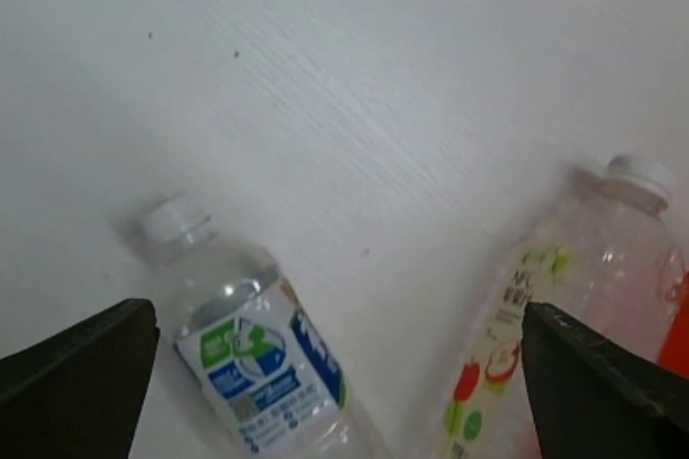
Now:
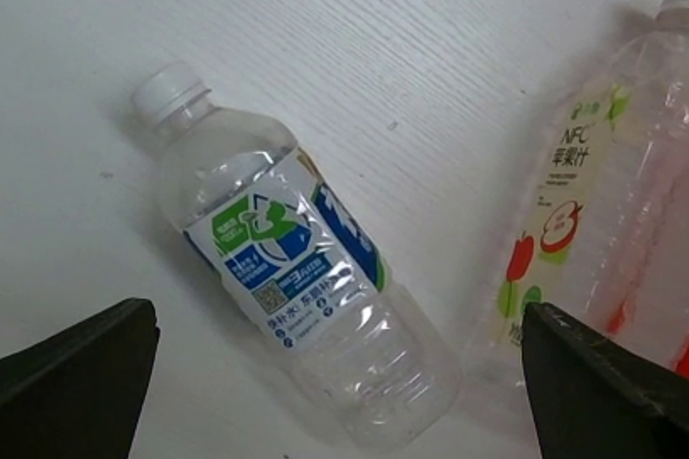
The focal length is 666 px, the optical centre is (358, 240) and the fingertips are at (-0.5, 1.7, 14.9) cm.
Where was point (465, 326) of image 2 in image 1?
[413, 436]
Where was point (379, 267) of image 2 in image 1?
[341, 386]
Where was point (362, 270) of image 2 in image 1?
[327, 389]
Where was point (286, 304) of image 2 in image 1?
[256, 415]
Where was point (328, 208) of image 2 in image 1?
[302, 333]
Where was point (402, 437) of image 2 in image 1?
out of view
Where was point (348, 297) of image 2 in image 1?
[312, 412]
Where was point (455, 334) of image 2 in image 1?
[402, 445]
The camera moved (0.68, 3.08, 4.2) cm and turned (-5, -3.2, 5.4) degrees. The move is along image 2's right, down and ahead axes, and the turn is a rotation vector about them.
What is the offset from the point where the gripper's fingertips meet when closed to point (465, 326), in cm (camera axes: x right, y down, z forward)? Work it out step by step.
Match in image 1: (413, 436)
Lens distortion: small
With the camera's turn undone = (413, 436) rotated by (5, 3.2, -5.4) degrees = (464, 368)
Shift in y = 368 - 326 = 42 px
Pixels from centre = 368 - 240 = 128 px
Depth = (focal length · move down - pixels from centre · move ahead) / shift = (666 · 3.08 - 128 · 4.2) / 42 = (2051.28 - 537.6) / 42 = 1513.68 / 42 = 36.0 cm
Right of the camera = (x - centre x) · depth / focal length = (465 - 358) · 36.0 / 666 = 5.8 cm
Down from the camera = (y - centre y) · depth / focal length = (326 - 240) · 36.0 / 666 = 4.6 cm
From the fingertips = (right, down, depth) - fingertips = (5.8, 4.6, 36.0) - (-0.5, 1.7, 14.9) = (6.3, 2.9, 21.1) cm
Is that point where the fingertips would close? no
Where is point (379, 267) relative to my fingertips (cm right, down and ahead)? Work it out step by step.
Match in image 1: (341, 386)
Lens distortion: small
With the camera's turn undone = (341, 386) rotated by (5, 3.2, -5.4) degrees = (389, 325)
Shift in y = 325 - 267 = 58 px
Pixels from centre = 325 - 240 = 85 px
Depth = (focal length · move down - pixels from centre · move ahead) / shift = (666 · 3.08 - 85 · 4.2) / 58 = (2051.28 - 357) / 58 = 1694.28 / 58 = 29.2 cm
Right of the camera = (x - centre x) · depth / focal length = (379 - 358) · 29.2 / 666 = 0.9 cm
Down from the camera = (y - centre y) · depth / focal length = (267 - 240) · 29.2 / 666 = 1.2 cm
From the fingertips = (right, down, depth) - fingertips = (0.9, 1.2, 29.2) - (-0.5, 1.7, 14.9) = (1.4, -0.5, 14.3) cm
Is that point where the fingertips would close? no
